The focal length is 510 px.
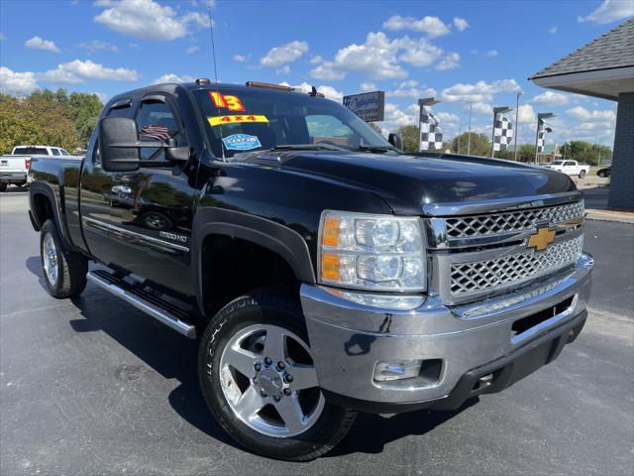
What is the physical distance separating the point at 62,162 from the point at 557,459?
4.69 metres

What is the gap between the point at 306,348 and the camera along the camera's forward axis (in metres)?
2.21

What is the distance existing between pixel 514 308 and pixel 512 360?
22 cm

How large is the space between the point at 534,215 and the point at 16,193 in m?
22.7

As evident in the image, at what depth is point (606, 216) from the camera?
11.8 m

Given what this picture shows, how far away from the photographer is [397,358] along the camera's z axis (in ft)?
6.31

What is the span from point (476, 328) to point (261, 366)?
105cm

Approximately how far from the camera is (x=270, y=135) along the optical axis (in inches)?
129

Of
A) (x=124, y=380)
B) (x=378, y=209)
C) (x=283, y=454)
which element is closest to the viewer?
(x=378, y=209)

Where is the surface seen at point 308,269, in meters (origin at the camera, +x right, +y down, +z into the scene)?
(-0.04, 0.13, 2.11)

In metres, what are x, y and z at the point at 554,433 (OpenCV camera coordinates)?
(1.31, 1.08, 2.79)

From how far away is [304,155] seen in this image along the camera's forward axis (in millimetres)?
2559

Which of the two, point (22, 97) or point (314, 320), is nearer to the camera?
point (314, 320)

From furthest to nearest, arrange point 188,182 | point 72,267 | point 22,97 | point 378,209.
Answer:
point 22,97, point 72,267, point 188,182, point 378,209

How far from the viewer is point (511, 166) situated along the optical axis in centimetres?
277

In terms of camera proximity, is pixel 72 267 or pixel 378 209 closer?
pixel 378 209

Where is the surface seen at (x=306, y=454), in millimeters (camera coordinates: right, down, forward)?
(-49, 1021, 2383)

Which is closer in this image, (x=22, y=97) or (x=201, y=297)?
(x=201, y=297)

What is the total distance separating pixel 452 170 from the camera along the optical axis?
2.35 m

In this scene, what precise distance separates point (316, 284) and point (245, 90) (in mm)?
1981

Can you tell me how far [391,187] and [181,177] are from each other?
56.6 inches

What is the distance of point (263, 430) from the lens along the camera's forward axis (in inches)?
98.5

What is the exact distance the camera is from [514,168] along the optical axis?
2.66m
